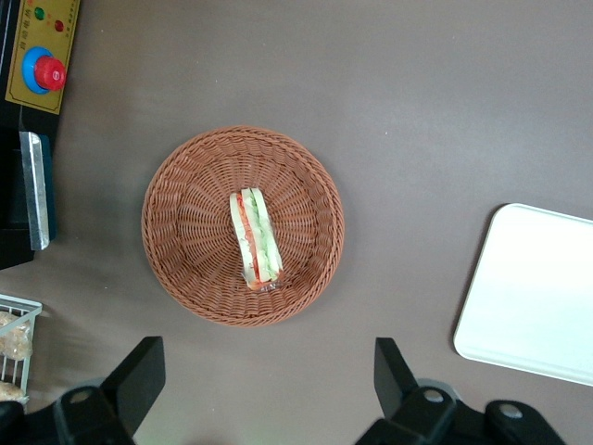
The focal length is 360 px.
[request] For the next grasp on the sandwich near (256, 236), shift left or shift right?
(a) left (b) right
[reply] (a) left
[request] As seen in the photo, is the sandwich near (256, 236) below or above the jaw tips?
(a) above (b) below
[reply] (a) above
